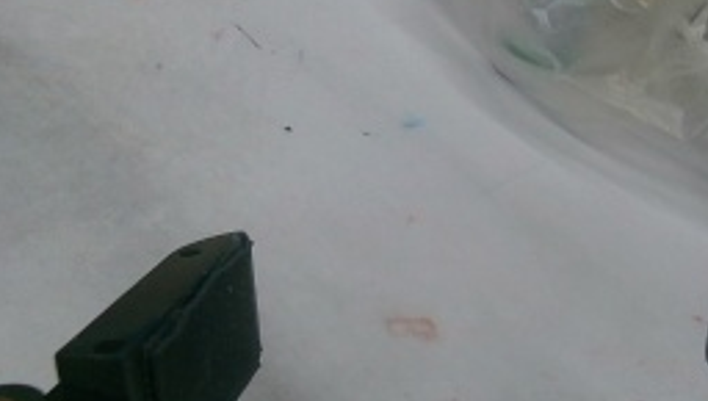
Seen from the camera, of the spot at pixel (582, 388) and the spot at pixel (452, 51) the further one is the spot at pixel (452, 51).
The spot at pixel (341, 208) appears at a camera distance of one hundred ninety-nine millimetres.
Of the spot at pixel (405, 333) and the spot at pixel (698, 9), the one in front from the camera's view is the spot at pixel (405, 333).
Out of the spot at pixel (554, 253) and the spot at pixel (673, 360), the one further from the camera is the spot at pixel (554, 253).
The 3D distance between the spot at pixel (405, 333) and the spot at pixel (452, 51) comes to one hundred eighty-four millimetres.
